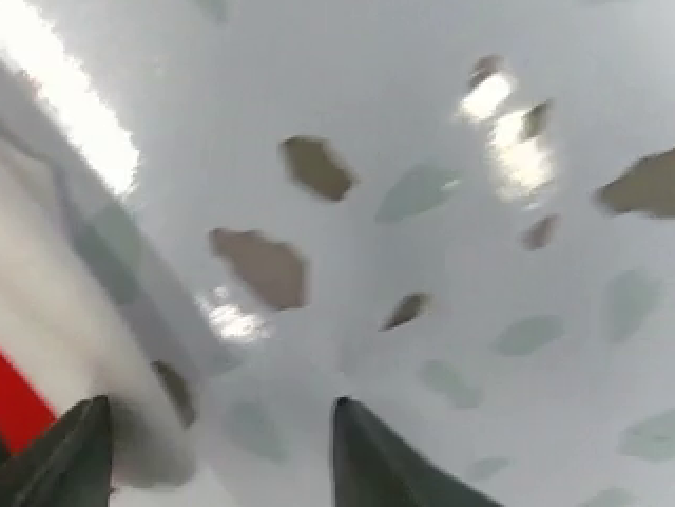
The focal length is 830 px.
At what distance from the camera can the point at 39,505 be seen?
89mm

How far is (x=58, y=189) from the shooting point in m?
0.142

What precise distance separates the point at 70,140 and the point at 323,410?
70 mm

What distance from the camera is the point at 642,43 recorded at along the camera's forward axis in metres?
0.135

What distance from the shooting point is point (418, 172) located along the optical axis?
143 millimetres

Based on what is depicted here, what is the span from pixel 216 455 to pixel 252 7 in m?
0.088

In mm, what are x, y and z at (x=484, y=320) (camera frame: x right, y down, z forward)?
(26, 12, 155)

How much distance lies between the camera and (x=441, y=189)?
14.4 cm

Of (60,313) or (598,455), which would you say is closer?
(60,313)

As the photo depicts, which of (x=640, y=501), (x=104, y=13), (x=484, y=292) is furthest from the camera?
(x=640, y=501)

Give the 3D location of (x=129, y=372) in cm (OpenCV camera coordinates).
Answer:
(-4.0, 2.3, 15.6)

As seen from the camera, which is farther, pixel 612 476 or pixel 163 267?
pixel 612 476

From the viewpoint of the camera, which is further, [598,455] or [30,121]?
[598,455]

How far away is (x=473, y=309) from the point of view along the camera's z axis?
0.503 feet

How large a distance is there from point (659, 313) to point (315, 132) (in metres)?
0.069

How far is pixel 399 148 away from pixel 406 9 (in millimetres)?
22

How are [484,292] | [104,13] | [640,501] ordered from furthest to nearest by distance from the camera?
[640,501]
[484,292]
[104,13]

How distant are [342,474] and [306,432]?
0.101 feet

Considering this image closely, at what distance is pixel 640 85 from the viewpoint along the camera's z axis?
138 mm

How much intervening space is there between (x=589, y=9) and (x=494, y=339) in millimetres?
58

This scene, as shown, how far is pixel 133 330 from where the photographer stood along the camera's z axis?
154 mm

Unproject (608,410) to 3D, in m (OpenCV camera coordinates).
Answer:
(0.051, 0.030, 0.163)

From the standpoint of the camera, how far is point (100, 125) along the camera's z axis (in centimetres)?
13.8
